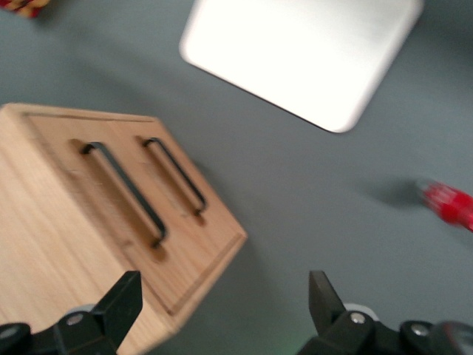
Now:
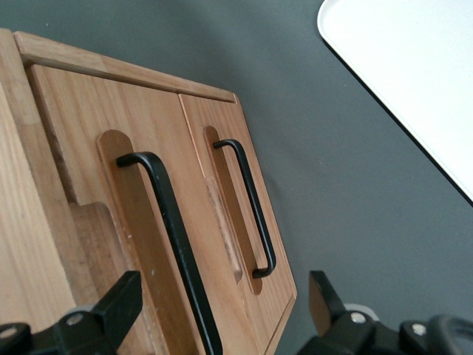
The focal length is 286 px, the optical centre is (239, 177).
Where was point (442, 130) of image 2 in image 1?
[277, 88]
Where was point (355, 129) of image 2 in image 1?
[232, 109]
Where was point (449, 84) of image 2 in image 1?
[268, 62]
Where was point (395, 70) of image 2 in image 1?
[237, 65]
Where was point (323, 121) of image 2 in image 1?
[212, 112]
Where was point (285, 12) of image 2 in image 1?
[163, 57]
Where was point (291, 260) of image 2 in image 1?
[233, 212]
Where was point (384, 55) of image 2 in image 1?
[227, 60]
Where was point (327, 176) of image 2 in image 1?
[229, 144]
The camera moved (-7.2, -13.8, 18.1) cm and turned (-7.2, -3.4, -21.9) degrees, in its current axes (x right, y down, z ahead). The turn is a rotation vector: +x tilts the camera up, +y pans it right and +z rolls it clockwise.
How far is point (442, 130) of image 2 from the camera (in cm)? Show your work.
Same point in image 1: (277, 88)
Lens distortion: small
Corrected for the turn = (277, 88) rotated by (7.2, 3.4, 21.9) degrees = (336, 72)
Disparity in x = 336 − 442 = -106 px
Pixels from centre = 336 − 239 = 97 px
Depth = (focal length × move right − pixels from centre × move ahead) ÷ disparity = (286 × (-7.2) − 97 × 18.1) ÷ (-106) = (-2059.2 − 1755.7) ÷ (-106) = -3814.9 ÷ (-106) = 36.0 cm
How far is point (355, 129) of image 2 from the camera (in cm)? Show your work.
Same point in image 1: (232, 109)
Lens distortion: small
Corrected for the turn = (232, 109) rotated by (7.2, 3.4, 21.9) degrees = (283, 76)
Disparity in x = 283 − 355 = -72 px
Pixels from centre = 283 − 239 = 44 px
Depth = (focal length × move right − pixels from centre × move ahead) ÷ disparity = (286 × (-7.2) − 44 × 18.1) ÷ (-72) = (-2059.2 − 796.4) ÷ (-72) = -2855.6 ÷ (-72) = 39.7 cm
